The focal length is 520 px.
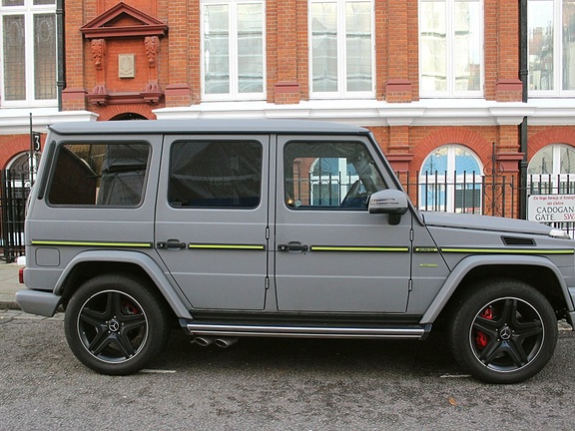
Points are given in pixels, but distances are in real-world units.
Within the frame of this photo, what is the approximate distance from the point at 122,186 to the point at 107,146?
381 mm

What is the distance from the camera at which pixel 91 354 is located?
4623 mm

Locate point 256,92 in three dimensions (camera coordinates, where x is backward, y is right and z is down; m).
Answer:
(-12.07, -0.73, -2.85)

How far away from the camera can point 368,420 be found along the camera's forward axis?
377 centimetres

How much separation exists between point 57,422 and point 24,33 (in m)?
11.8

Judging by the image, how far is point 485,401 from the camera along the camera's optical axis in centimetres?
408

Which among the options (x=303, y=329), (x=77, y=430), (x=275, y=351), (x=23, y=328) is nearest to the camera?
(x=77, y=430)

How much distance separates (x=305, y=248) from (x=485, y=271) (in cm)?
155

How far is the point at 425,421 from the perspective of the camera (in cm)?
375

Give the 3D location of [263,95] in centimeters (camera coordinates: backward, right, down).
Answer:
(-1199, -56, -276)

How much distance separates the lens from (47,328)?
20.9 ft

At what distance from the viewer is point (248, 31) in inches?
476

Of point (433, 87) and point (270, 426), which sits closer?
point (270, 426)

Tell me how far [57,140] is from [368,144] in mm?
2759

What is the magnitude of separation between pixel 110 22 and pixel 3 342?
8.46m

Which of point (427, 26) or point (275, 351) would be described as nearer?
point (275, 351)

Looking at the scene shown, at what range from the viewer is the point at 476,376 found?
4.40 metres

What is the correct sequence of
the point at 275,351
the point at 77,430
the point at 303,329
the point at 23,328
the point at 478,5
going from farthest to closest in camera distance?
1. the point at 478,5
2. the point at 23,328
3. the point at 275,351
4. the point at 303,329
5. the point at 77,430

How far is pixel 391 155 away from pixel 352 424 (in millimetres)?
8387

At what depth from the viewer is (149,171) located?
4572 mm

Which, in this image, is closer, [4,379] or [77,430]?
[77,430]

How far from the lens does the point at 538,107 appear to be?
1130 centimetres

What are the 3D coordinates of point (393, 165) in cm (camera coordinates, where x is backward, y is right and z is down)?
(-1141, 233, -110)
